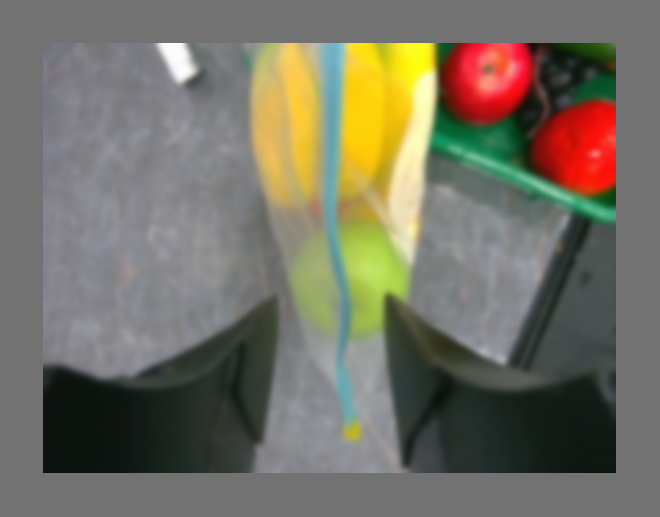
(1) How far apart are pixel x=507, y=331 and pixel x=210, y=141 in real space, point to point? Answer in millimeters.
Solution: 387
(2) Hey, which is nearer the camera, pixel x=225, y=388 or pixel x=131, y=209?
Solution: pixel x=225, y=388
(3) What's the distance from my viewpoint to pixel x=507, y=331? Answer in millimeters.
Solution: 358
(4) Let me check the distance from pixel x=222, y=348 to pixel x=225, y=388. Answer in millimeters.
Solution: 17
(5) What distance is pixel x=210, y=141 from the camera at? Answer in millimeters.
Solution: 407
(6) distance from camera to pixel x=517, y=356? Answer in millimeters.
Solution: 358
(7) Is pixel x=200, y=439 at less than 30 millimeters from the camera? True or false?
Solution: False.
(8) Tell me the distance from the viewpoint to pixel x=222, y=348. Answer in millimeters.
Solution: 91
